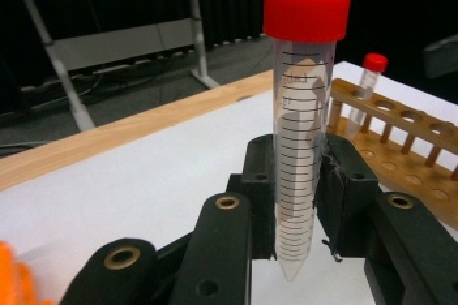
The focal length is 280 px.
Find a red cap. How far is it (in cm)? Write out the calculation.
Location: (305, 14)
Endpoints: (264, 17), (346, 17)
Size in pixels = 346 − 264 = 82 px
Real size ≈ 1.9 cm
Distance from the camera = focal length × real size ÷ size in pixels = 280 × 1.9 ÷ 82 = 6.5 cm
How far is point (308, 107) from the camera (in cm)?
7.7
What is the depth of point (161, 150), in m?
0.364
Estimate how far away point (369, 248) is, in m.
0.076
